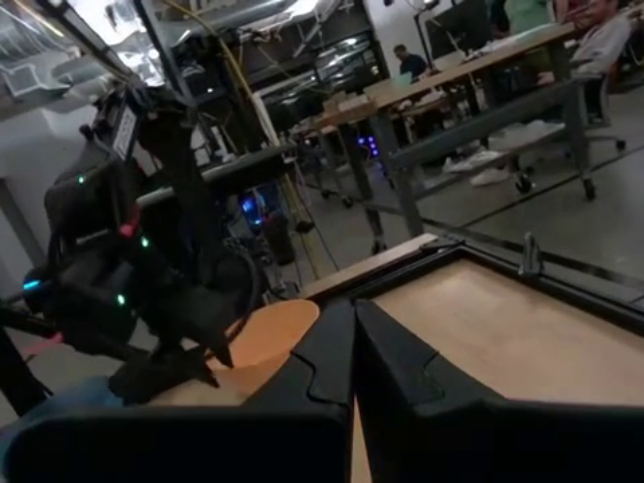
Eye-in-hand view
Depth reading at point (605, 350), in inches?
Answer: Approx. 17.5 in.
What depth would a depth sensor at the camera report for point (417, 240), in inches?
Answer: Approx. 33.9 in.
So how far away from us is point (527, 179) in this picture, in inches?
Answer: Approx. 125.5 in.
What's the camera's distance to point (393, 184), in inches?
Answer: Approx. 94.7 in.
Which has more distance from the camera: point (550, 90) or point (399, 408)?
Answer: Point (550, 90).
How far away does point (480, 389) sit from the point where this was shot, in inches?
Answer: Approx. 2.5 in.
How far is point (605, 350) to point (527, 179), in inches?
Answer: Approx. 119.6 in.
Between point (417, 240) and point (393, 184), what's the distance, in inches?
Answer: Approx. 62.5 in.
